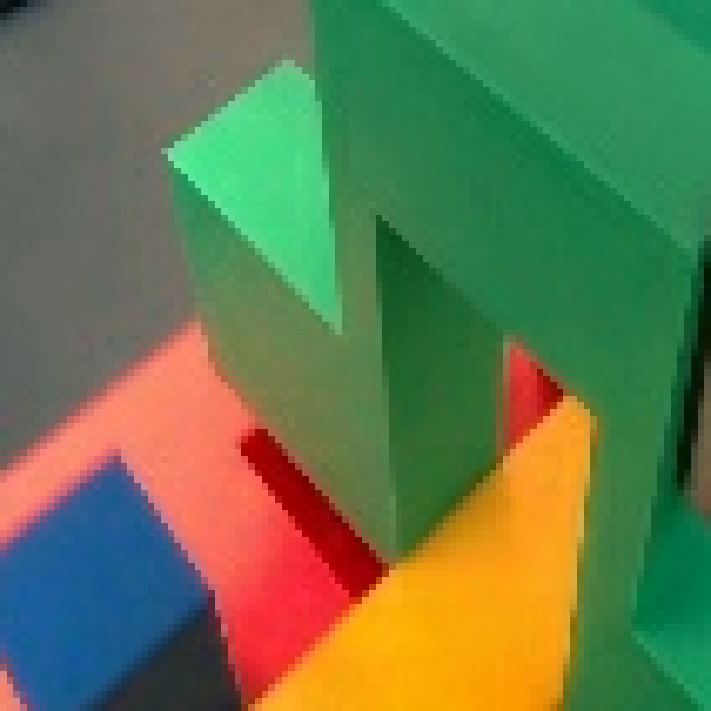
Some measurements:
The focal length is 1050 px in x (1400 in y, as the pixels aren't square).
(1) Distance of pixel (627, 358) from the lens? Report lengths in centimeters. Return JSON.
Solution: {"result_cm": 11.9}
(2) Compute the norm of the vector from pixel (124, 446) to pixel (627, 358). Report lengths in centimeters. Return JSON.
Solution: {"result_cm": 16.4}
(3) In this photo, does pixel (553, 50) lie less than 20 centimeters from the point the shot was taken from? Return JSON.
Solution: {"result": true}
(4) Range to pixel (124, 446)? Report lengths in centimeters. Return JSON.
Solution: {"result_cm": 25.7}
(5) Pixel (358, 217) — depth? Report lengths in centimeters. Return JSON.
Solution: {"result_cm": 15.6}
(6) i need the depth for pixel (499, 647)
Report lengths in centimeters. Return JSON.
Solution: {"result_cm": 18.6}
